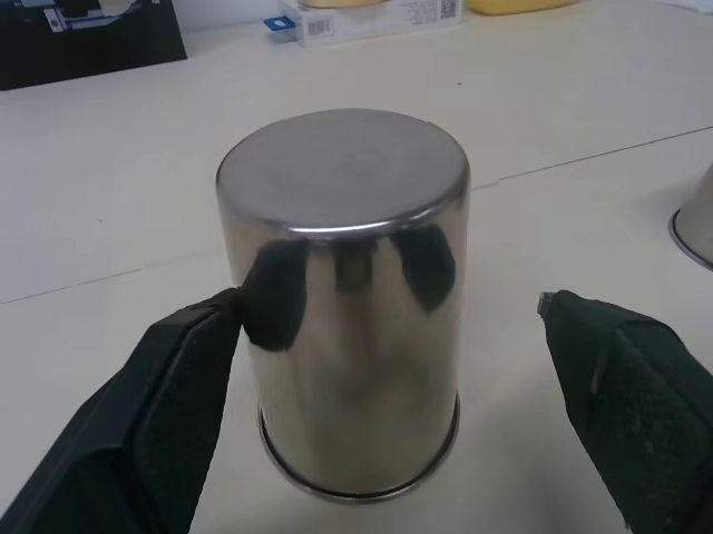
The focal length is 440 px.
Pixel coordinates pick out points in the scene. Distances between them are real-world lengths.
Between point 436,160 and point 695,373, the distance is six centimetres.
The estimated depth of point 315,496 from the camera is eleven centimetres.
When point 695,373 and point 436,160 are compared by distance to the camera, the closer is point 695,373.
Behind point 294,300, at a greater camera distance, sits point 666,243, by eleven centimetres.
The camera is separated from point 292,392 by ten centimetres.
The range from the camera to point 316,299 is eight centimetres.
